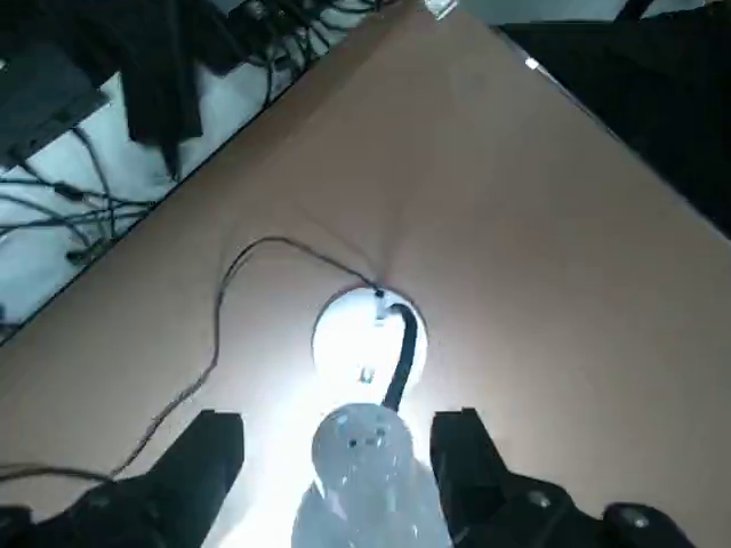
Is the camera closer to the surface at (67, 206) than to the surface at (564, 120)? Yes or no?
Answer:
yes
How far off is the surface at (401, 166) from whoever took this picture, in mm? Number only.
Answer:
594
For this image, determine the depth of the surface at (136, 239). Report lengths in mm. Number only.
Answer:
536
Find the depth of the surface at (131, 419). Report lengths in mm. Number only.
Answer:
501
